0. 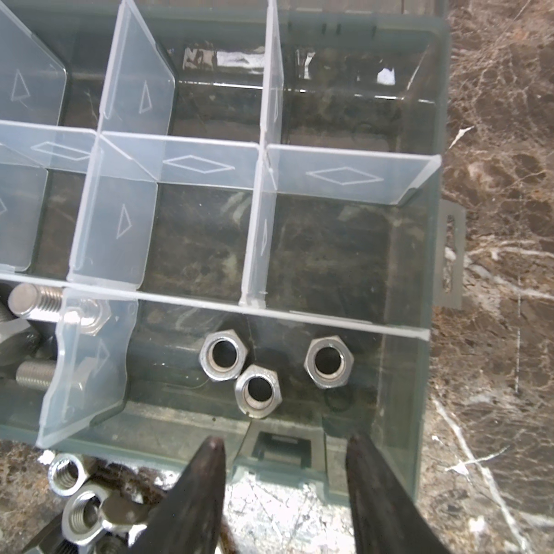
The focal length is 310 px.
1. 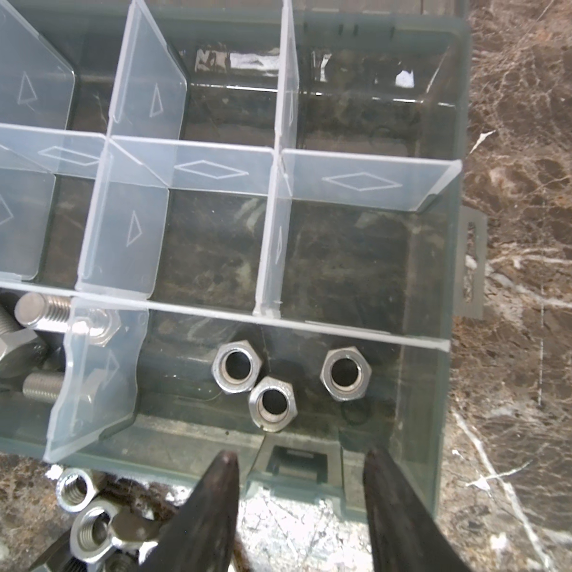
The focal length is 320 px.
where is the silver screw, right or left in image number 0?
left
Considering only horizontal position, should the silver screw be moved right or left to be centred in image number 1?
right
